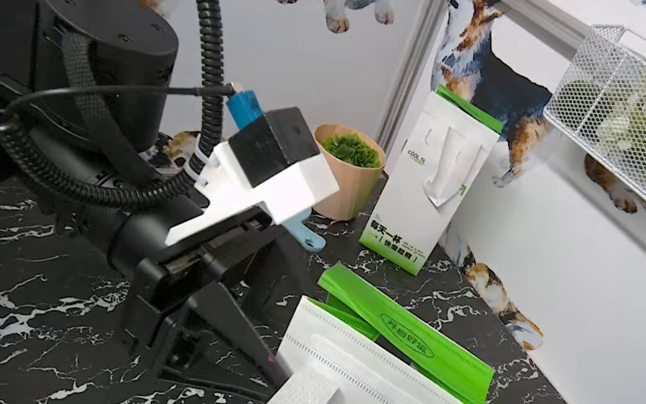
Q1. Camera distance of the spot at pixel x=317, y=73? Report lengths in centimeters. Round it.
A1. 85cm

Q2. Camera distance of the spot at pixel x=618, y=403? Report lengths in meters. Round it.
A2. 0.54m

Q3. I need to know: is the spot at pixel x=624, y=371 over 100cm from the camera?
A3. no

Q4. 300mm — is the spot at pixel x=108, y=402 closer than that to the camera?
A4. no

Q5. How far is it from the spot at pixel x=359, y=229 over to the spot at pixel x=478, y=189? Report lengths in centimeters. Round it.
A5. 24cm

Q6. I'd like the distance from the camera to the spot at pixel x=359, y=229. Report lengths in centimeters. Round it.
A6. 78cm

